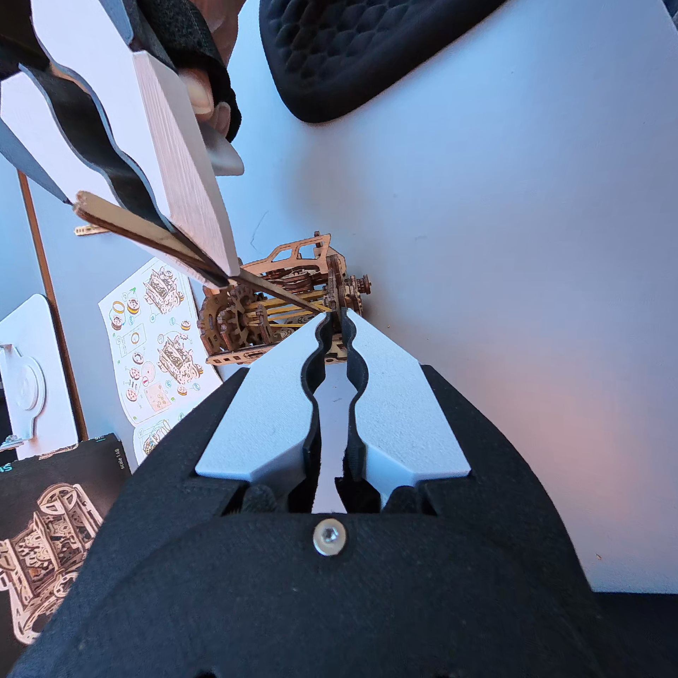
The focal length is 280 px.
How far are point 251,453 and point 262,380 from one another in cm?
2.6

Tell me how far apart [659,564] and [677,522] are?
25mm

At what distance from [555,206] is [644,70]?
0.232ft

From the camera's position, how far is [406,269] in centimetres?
19.4

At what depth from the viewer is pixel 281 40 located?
0.668 ft

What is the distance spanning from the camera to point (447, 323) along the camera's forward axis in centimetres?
18.4

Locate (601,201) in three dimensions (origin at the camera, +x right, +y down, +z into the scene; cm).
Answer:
(14.0, -7.3, 15.2)

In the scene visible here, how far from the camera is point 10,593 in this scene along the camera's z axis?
0.218 metres

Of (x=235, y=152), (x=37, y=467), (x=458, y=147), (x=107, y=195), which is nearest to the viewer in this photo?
(x=107, y=195)

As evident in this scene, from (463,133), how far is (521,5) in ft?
0.229

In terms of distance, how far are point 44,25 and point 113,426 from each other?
0.358 m

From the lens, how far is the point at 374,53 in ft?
0.584

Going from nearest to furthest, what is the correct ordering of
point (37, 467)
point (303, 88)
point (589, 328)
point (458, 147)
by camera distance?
point (589, 328)
point (458, 147)
point (303, 88)
point (37, 467)

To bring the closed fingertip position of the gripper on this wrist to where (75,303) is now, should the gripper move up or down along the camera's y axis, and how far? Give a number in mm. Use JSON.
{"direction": "up", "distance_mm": 29}

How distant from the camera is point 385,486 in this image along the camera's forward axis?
2.78 inches

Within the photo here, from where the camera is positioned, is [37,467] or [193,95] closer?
[193,95]

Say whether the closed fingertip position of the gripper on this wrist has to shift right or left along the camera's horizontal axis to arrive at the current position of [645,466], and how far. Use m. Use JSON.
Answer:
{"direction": "right", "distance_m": 0.160}

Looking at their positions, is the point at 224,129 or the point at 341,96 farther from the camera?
the point at 341,96

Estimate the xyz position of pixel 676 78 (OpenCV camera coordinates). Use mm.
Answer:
(164, -127, 139)

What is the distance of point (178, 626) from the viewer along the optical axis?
0.041m

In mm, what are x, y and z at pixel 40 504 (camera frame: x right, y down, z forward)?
(-263, 146, 251)

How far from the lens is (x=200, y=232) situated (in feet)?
0.312

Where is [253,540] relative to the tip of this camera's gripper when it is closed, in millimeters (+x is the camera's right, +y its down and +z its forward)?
(-14, 50, -103)

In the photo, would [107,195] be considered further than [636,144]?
No

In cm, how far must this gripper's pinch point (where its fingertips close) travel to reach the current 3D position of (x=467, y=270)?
9.0

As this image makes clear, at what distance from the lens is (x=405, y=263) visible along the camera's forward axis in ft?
0.635

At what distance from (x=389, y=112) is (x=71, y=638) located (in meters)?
0.261
